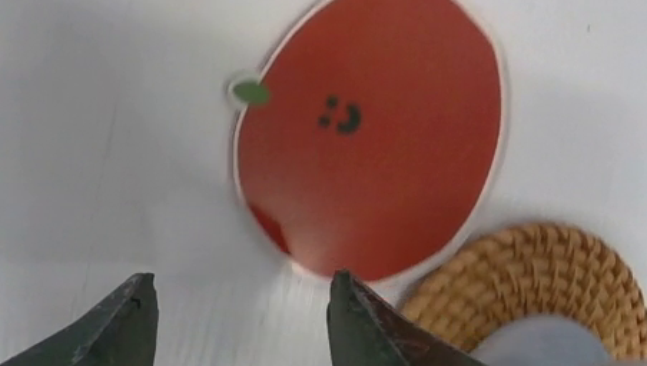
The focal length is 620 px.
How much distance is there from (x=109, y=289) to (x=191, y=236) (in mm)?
25

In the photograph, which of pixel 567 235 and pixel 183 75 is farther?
pixel 567 235

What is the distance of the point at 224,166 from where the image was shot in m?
0.157

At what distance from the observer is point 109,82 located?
0.143 metres

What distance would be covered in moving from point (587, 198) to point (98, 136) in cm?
15.1

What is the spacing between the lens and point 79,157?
14.3 cm

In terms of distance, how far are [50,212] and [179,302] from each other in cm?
4.0

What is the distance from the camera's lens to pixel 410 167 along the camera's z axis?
177 millimetres

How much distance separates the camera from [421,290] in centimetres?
18.2

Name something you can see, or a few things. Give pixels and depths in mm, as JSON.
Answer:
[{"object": "red apple-shaped coaster", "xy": [370, 126], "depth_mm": 170}, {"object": "grey-blue cup", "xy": [584, 363], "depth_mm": 190}, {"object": "wicker coaster", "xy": [533, 278], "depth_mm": 193}]

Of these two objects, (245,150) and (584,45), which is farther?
(584,45)

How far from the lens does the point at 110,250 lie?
149 mm

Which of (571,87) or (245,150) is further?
(571,87)

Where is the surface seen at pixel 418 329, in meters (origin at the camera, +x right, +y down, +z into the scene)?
(0.016, 0.025, 0.108)

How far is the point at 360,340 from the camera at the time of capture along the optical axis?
0.110m

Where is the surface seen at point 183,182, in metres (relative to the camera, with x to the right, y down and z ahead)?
(-0.036, 0.000, 0.154)

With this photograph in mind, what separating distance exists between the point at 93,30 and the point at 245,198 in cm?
5.5

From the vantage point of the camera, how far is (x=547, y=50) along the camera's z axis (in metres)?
0.192
